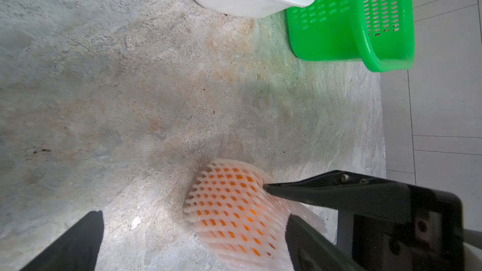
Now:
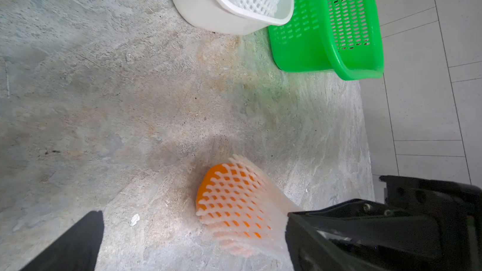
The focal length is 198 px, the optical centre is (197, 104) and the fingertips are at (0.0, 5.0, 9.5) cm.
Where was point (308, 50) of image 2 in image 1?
[331, 36]
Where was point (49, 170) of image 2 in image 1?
[39, 171]
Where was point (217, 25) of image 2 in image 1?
[230, 6]
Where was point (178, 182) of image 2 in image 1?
[183, 182]
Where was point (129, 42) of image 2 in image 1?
[129, 24]
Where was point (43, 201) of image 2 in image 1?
[32, 205]
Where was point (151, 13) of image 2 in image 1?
out of view
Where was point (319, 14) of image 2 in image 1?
out of view
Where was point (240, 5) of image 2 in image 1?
out of view
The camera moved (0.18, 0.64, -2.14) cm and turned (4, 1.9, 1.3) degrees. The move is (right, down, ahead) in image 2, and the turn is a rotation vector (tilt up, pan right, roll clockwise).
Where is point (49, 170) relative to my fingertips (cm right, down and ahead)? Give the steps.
Match in image 1: (39, 171)
Lens distortion: small
Without the rotation = (39, 171) rotated by (-4, -1.9, -1.3) degrees = (25, 193)
Shift in x = 25 - 49 = -24 px
Pixels from centre = 25 - 197 = -172 px
Depth = (focal length * move right - pixels from centre * move ahead) / shift = (198 * 0.18 - (-172) * (-2.14)) / (-24) = (35.64 - 368.08) / (-24) = -332.44 / (-24) = 13.9 cm
Right of the camera ≈ -10.4 cm
Down from the camera ≈ 4.3 cm
Offset = (right, down, depth) - fingertips = (-10.4, 4.3, 13.9) - (0.0, 5.0, 9.5) = (-10.4, -0.7, 4.4) cm
Between the fingers? no
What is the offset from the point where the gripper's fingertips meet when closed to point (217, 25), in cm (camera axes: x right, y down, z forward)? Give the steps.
Match in image 1: (230, 6)
Lens distortion: small
Without the rotation = (230, 6) rotated by (-4, -1.9, -1.3) degrees = (220, 22)
Shift in x = 220 - 217 = 3 px, too small to triangulate
Estimated depth ≈ 21.6 cm
Right of the camera ≈ 2.2 cm
Down from the camera ≈ -8.1 cm
Offset = (right, down, depth) - fingertips = (2.2, -8.1, 21.6) - (0.0, 5.0, 9.5) = (2.2, -13.1, 12.1) cm
Between the fingers? no
